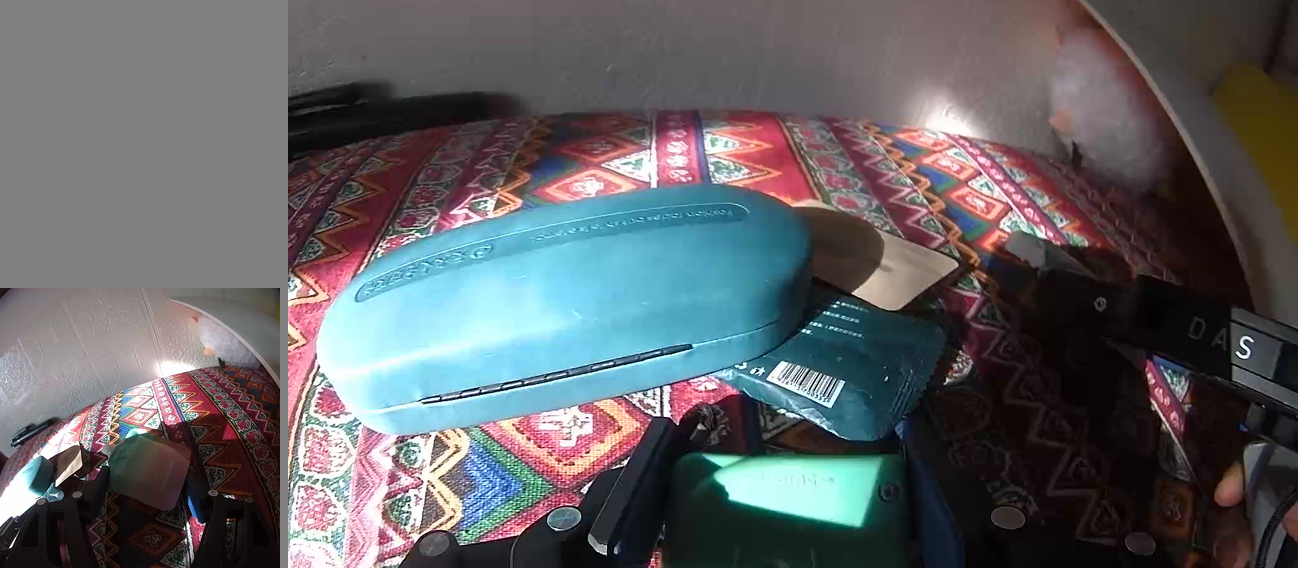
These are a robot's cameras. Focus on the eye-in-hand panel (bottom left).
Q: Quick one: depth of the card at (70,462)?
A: 159 mm
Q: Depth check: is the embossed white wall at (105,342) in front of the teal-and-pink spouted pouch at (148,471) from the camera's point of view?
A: no
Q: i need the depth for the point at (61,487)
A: 135 mm
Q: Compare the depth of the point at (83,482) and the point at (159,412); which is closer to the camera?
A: the point at (83,482)
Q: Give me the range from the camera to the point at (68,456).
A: 170 mm
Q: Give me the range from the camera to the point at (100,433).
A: 186 mm
